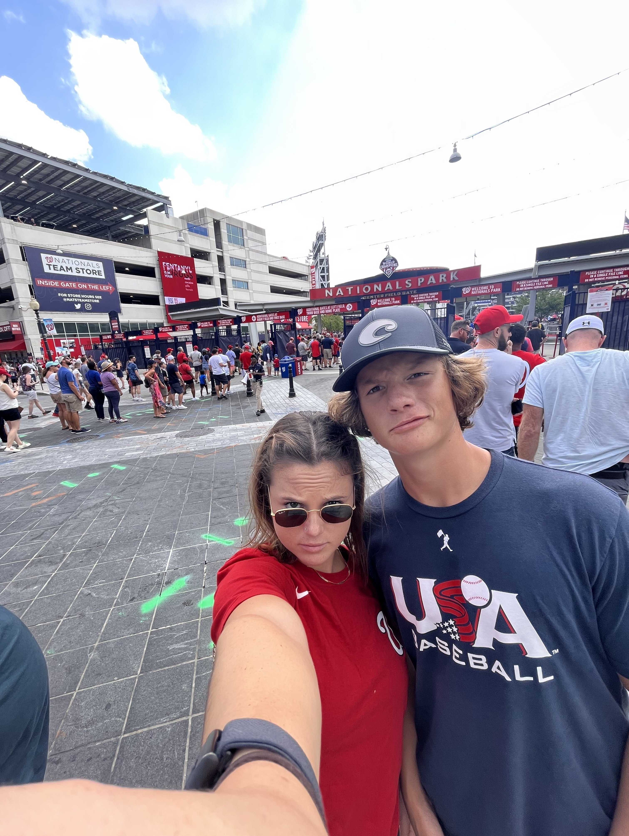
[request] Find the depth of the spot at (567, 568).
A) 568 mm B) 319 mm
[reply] A) 568 mm
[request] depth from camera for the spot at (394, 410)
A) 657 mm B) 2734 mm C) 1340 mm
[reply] A) 657 mm
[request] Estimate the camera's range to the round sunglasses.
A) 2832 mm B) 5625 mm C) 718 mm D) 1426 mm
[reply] C) 718 mm
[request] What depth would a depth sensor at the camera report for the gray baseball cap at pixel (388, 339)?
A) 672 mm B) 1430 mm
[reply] A) 672 mm
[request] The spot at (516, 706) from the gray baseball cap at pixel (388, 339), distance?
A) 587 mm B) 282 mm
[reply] A) 587 mm
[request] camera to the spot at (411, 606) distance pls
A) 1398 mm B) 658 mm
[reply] B) 658 mm
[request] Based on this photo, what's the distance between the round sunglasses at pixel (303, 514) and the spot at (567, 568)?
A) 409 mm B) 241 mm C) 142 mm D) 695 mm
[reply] A) 409 mm
